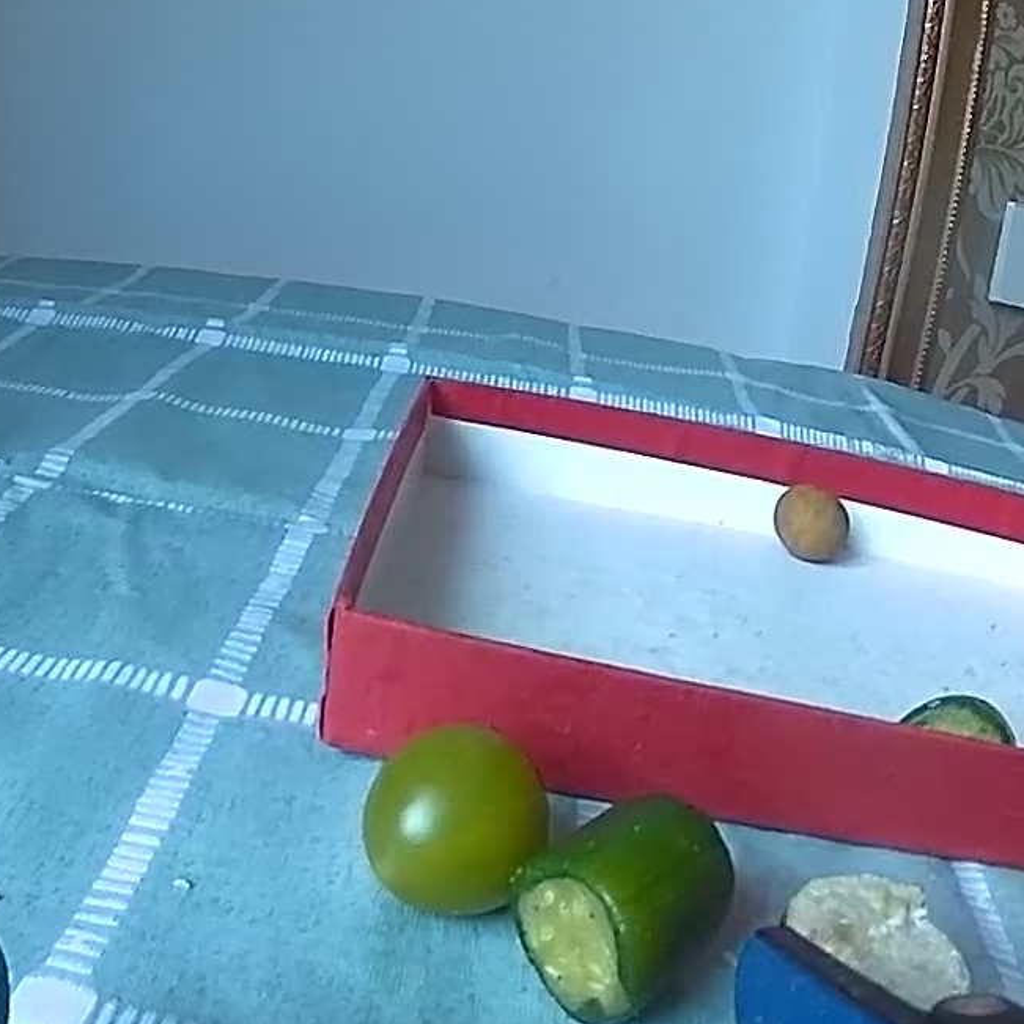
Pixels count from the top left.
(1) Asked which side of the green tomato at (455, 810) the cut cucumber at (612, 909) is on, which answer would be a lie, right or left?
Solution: Left
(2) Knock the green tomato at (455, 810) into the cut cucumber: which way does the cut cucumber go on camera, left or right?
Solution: Right
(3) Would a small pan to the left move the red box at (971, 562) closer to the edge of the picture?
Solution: Yes
